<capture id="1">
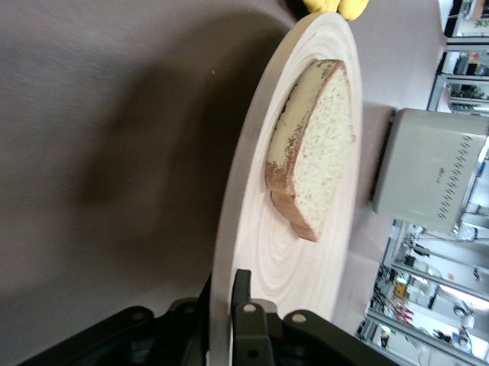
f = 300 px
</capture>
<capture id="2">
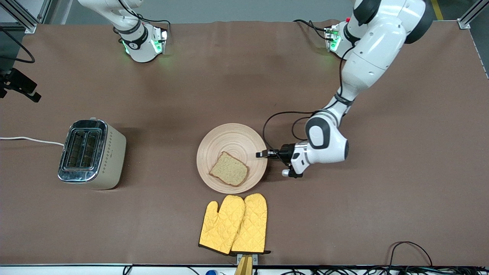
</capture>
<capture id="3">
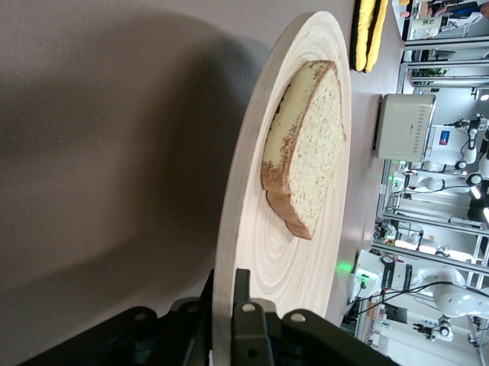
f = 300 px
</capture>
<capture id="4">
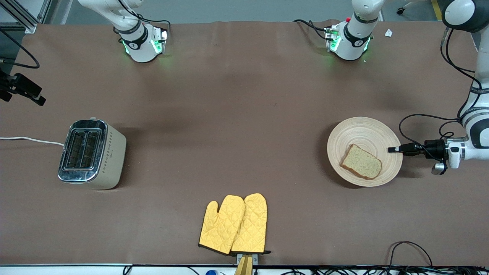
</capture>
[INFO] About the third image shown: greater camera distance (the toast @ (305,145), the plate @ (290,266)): The plate.
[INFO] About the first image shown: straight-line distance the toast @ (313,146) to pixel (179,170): 3.3 inches.
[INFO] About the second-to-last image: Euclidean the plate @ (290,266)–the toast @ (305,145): 5.1 inches.
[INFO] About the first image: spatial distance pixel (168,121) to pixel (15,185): 2.8 inches.
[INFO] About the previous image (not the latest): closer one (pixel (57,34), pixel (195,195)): Pixel (57,34).
